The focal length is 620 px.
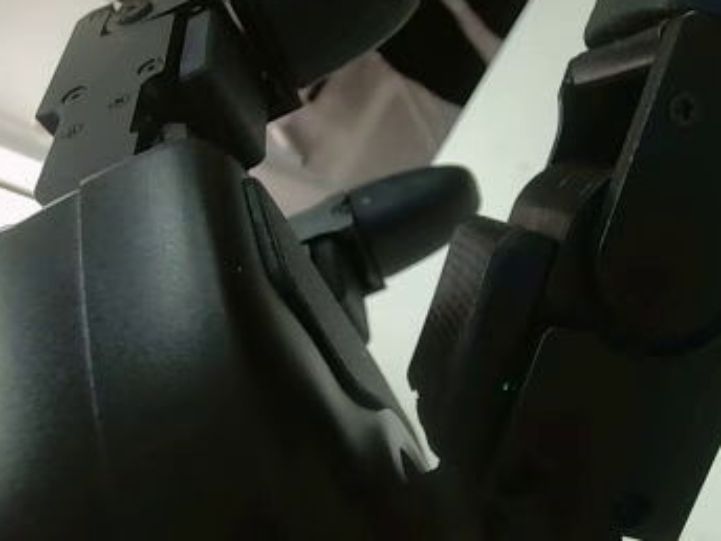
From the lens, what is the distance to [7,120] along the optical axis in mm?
3761

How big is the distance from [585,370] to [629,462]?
1.4 centimetres

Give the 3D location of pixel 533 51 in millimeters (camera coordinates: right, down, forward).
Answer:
(132, -167, 472)

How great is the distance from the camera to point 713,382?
7.3 cm

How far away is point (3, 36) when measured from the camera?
135.65 inches

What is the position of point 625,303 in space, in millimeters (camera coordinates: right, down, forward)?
(32, 4, 73)

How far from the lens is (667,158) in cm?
7.1

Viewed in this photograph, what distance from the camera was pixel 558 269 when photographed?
75mm

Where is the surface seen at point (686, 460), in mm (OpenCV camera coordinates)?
(42, 24, 74)

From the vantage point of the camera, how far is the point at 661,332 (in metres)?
0.07

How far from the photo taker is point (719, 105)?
0.07m

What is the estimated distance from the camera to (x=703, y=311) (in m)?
0.07

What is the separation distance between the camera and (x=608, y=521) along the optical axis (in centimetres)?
7.5
